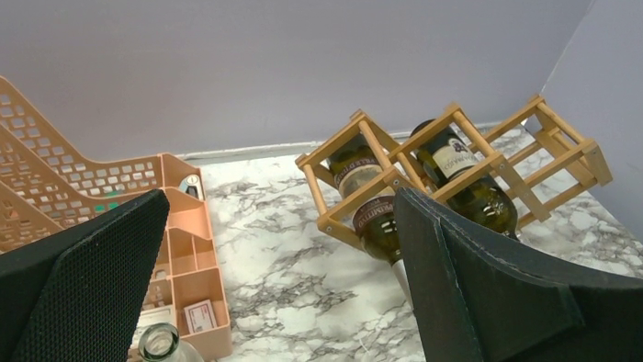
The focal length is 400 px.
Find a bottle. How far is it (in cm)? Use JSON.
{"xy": [480, 201], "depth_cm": 53.8}
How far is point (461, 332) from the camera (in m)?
0.093
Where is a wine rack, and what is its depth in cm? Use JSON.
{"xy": [575, 151], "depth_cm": 54.7}
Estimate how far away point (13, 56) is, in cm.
60.9
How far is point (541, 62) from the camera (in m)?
0.888
